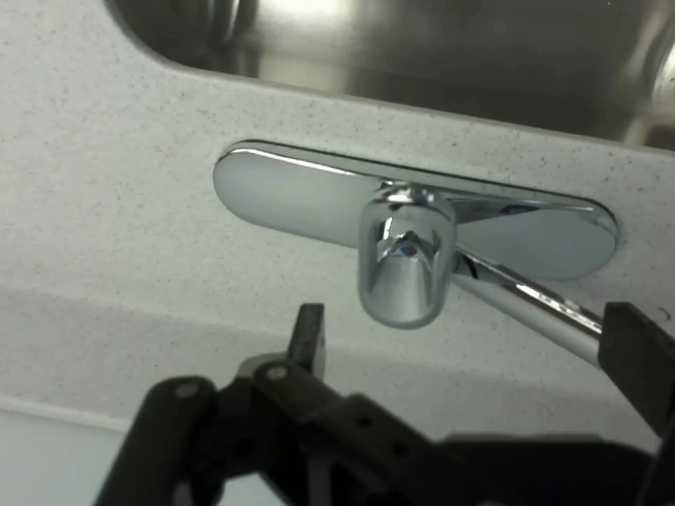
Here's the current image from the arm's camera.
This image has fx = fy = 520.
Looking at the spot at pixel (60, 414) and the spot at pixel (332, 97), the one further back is the spot at pixel (60, 414).
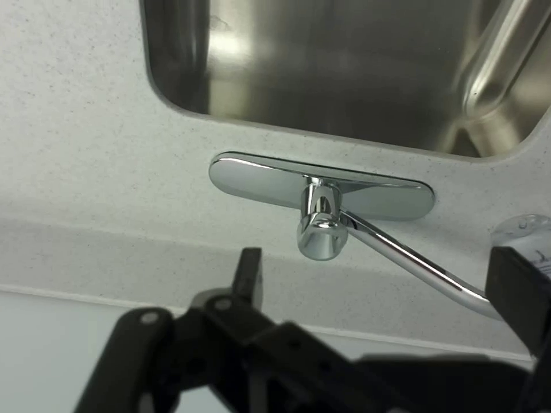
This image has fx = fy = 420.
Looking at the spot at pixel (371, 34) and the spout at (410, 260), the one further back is the spot at pixel (371, 34).
